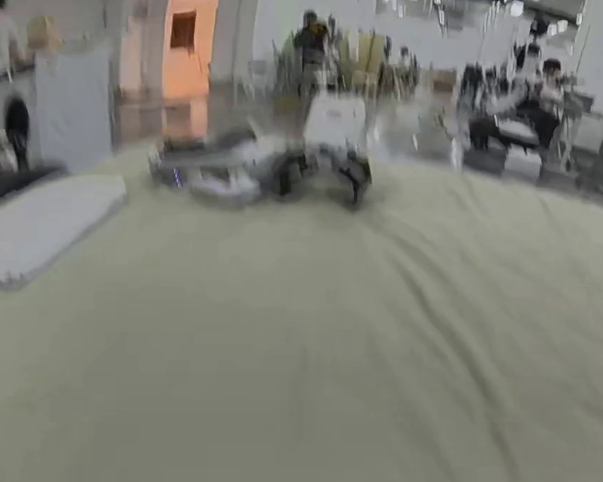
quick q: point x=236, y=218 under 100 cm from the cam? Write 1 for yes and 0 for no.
1

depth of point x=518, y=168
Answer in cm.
307.4 cm

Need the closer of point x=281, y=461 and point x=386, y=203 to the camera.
point x=281, y=461

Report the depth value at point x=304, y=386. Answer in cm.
28.4 cm

